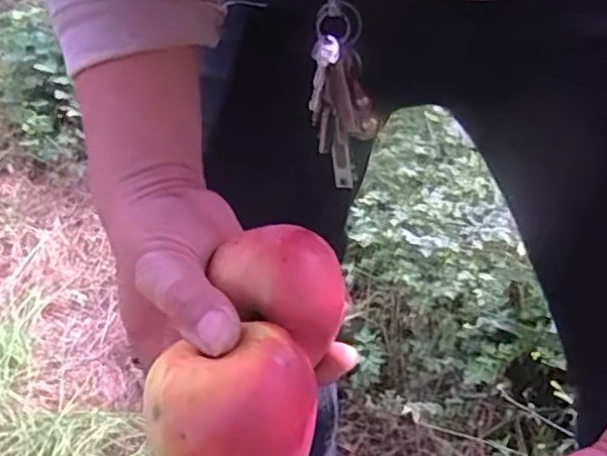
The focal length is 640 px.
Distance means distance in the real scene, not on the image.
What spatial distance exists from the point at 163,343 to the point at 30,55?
176.5 centimetres

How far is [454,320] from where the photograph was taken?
1.000m

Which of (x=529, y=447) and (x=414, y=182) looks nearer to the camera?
(x=529, y=447)

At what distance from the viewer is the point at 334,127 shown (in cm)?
49.8

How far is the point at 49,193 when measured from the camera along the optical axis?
169.5 cm

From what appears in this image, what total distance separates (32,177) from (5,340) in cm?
68.8

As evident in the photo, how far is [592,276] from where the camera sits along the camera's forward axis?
20.72 inches

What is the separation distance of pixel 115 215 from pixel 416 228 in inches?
30.89

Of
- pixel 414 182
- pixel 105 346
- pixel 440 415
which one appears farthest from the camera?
pixel 105 346

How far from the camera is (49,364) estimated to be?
118.2 cm

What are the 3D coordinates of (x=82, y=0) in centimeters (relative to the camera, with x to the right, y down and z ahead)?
(-12.0, -12.3, 34.7)

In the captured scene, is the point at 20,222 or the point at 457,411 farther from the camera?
the point at 20,222

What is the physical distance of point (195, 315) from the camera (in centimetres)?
27.1

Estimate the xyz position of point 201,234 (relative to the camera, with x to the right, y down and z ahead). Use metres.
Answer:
(-0.052, 0.003, 0.326)

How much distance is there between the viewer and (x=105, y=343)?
4.124 feet

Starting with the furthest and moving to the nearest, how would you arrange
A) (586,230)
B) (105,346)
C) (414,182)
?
(105,346), (414,182), (586,230)

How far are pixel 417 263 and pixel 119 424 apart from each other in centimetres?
54.8

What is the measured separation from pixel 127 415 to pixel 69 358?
0.219 metres

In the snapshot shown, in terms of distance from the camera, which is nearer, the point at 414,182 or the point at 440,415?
the point at 440,415

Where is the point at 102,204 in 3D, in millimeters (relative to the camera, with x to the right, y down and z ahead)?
(-110, -13, 350)

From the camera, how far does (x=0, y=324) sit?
124.4 centimetres

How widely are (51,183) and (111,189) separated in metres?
1.488

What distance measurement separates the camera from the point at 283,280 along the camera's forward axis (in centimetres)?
29.8
